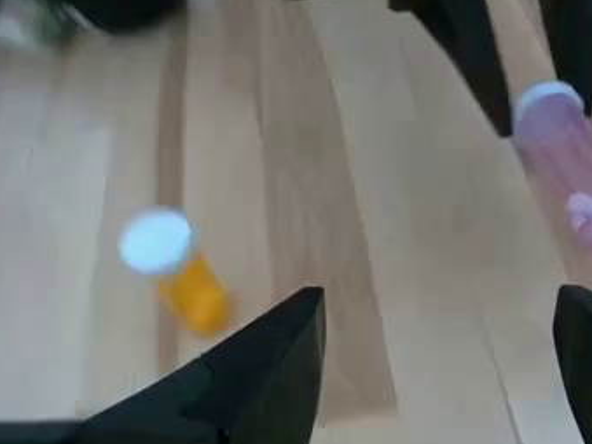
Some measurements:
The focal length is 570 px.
- the spot at pixel (x=58, y=315) depth: 29 cm.
- the spot at pixel (x=543, y=436) z distance from camera: 21 cm.
- distance from camera to the spot at pixel (x=161, y=55): 39 cm.
- the spot at pixel (x=276, y=56)/the spot at pixel (x=503, y=187) farther from lens: The spot at pixel (x=276, y=56).
